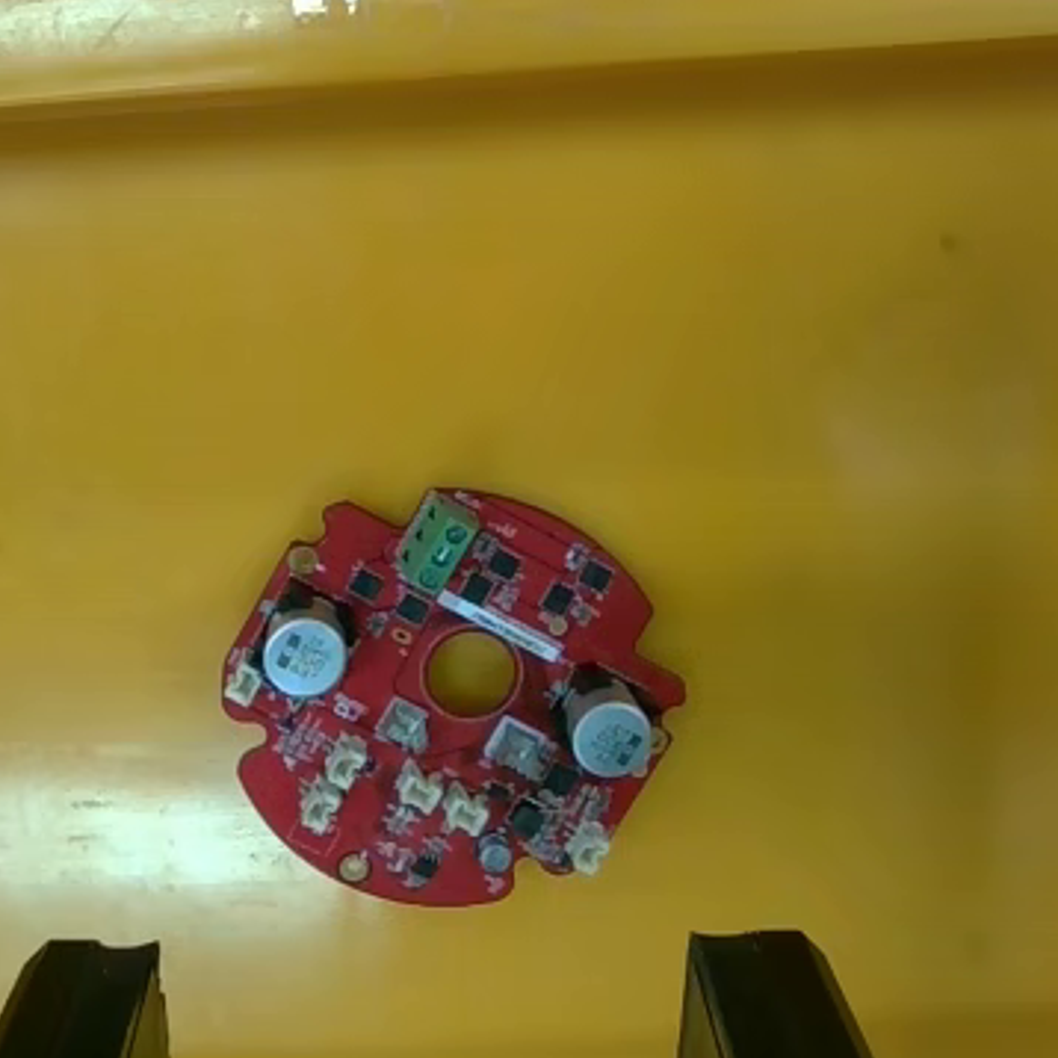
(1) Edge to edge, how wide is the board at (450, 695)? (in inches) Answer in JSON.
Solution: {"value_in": 4}
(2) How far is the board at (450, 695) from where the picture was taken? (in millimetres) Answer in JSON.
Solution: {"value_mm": 244}
